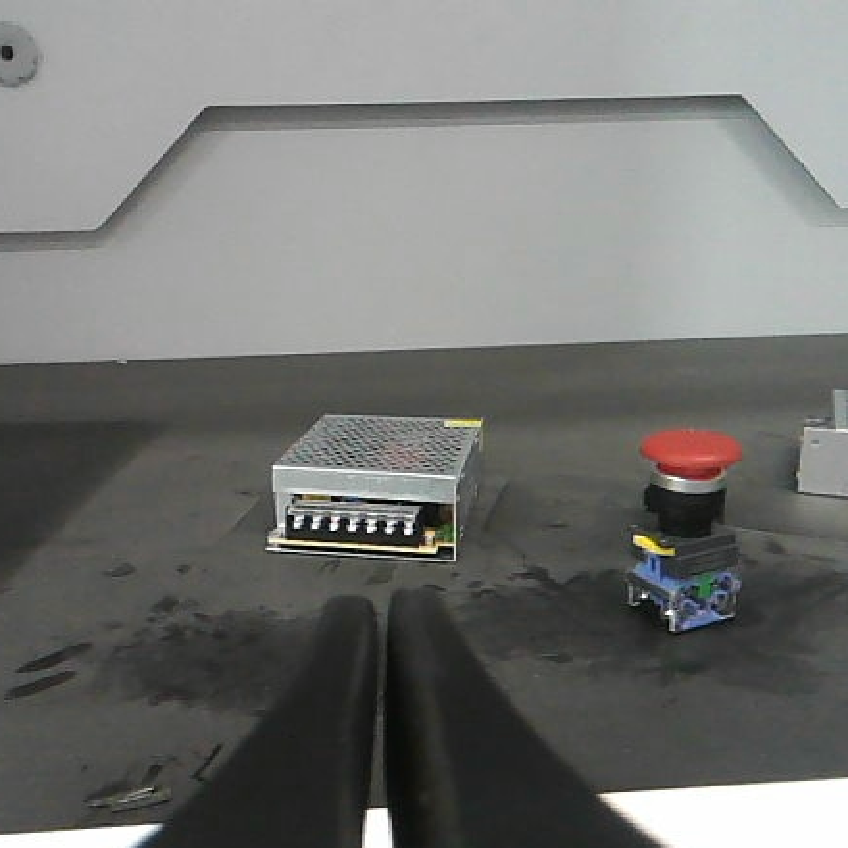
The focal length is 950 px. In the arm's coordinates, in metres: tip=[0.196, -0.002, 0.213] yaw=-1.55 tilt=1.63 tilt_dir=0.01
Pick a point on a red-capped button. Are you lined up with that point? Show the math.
Red-capped button: at (683, 452)
Where the gripper would land if lowered vertically: below the picture
Gap right in the picture ≈ 0.125 m
Gap up in the picture ≈ 0.248 m
Picture right, in the arm's axes = (cos(yaw), sin(yaw)) = (cos(-1.55), sin(-1.55)) = (0.021, -1.000)
Picture up, in the arm's axes = (-sin(yaw), cos(yaw)) = (1.000, 0.021)
Move = gap right * picture right + gap up * picture up = 0.125 * (0.021, -1.000) + 0.248 * (1.000, 0.021) = (0.251, -0.120) m
Goal = tip + move = (0.196, -0.002) + (0.251, -0.120) = (0.447, -0.122) m
Distance to move = sqrt(0.251^2 + (-0.120)^2) = 0.278 m
Lined up (within 0.02 m)? 0.278 >= 0.02, so no
